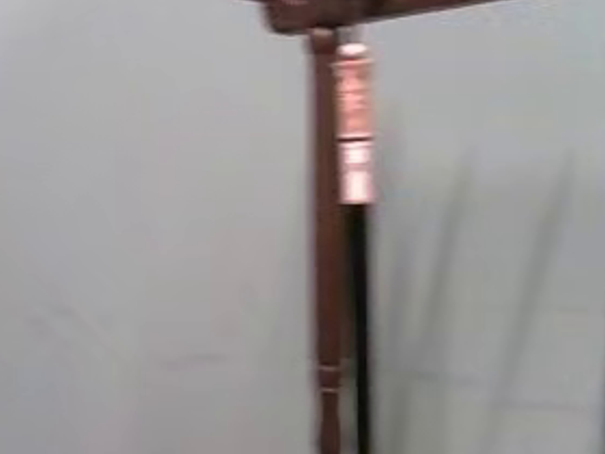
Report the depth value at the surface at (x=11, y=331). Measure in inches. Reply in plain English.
I'd estimate 23.6 inches.
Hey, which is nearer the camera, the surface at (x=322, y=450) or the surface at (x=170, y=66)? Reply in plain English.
It's the surface at (x=322, y=450).
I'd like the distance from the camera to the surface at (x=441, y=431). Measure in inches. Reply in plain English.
Roughly 16.5 inches from the viewpoint.
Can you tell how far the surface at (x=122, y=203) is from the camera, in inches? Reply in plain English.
Around 20.5 inches.
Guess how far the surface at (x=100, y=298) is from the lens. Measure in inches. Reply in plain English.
Depth: 21.3 inches.
